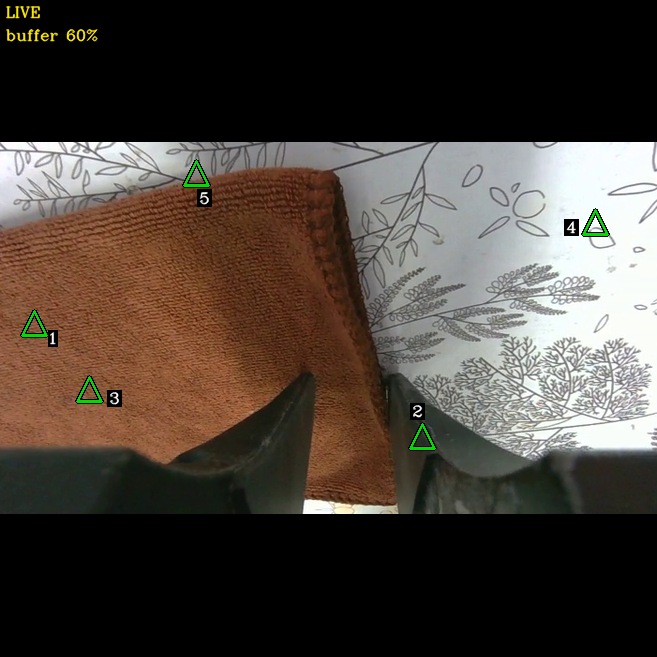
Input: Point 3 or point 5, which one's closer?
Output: Point 5.
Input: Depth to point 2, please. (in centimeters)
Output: 8cm.
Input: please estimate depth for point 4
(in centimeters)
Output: 11cm.
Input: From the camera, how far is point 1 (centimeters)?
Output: 14cm.
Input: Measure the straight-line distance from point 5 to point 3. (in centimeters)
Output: 11cm.
